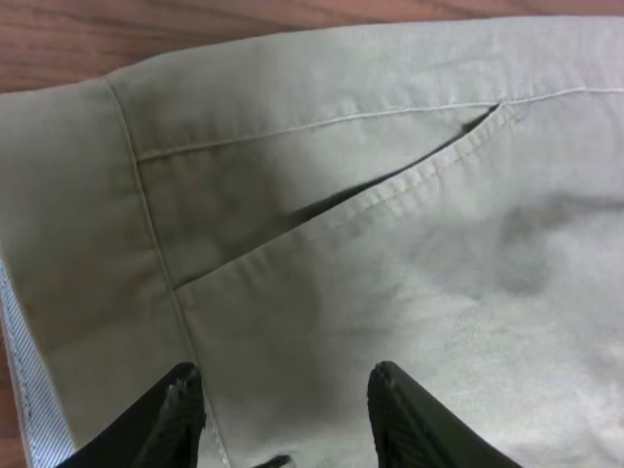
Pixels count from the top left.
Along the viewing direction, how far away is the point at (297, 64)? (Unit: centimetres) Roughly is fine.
That's 16 cm.
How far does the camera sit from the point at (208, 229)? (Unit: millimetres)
About 140 mm.
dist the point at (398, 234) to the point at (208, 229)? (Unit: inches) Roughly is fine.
Roughly 3 in.
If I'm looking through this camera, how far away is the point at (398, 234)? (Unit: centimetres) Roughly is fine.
The camera is 16 cm from the point at (398, 234).
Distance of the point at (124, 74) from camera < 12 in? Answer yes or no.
Yes.
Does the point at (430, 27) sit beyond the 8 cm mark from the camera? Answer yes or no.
Yes.
